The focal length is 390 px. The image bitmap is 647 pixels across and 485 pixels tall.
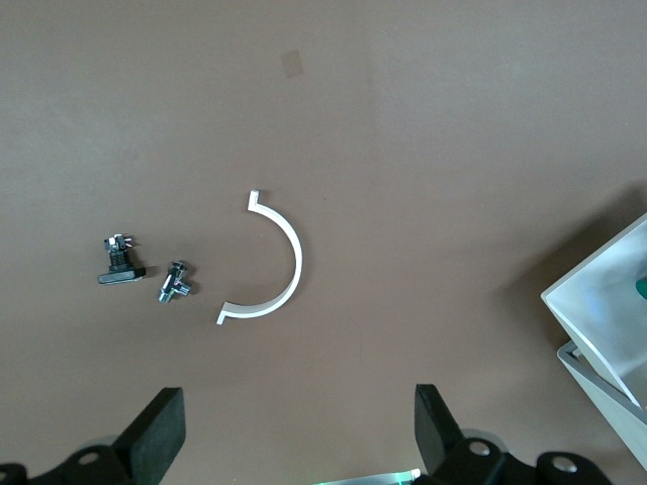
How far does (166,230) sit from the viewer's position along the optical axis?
1.744 feet

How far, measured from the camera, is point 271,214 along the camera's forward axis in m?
0.52

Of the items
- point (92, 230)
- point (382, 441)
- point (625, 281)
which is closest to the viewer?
point (625, 281)

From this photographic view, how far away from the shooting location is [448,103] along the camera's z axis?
506 mm

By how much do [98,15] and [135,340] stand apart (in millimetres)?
426

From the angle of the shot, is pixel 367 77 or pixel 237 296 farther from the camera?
pixel 237 296

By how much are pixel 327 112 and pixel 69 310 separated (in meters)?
0.46

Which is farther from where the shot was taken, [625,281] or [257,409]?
[257,409]

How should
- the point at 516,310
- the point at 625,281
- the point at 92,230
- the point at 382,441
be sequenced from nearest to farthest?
the point at 625,281
the point at 92,230
the point at 516,310
the point at 382,441

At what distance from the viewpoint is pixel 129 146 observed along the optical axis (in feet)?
1.65

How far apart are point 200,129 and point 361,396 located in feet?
1.48

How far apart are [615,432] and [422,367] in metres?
0.35

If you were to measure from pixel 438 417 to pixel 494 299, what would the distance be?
500 mm

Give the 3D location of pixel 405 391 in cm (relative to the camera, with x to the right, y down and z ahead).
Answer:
(12.3, 22.4, 60.4)

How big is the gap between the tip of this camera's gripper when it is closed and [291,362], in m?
0.44

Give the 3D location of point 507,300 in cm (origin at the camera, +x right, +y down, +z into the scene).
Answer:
(26.7, 7.9, 57.5)

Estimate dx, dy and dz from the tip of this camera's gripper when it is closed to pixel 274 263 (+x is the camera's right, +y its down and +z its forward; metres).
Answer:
(-0.062, -0.039, 0.383)

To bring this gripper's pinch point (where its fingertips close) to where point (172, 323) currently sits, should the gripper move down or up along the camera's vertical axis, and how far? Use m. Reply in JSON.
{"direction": "down", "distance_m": 0.049}

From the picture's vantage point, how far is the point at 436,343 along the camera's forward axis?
0.59m

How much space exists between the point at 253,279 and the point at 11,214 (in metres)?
0.33

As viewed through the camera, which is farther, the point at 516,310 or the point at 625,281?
the point at 516,310

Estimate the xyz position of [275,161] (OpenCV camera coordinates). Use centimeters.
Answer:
(-6.7, -11.3, 51.5)

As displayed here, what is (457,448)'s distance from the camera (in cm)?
10.7

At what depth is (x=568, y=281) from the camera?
0.47 meters

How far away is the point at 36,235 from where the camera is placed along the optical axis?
0.53 meters

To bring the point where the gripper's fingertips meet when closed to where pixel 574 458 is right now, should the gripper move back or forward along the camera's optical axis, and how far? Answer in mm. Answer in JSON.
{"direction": "back", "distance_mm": 69}

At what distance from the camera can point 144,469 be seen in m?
0.12
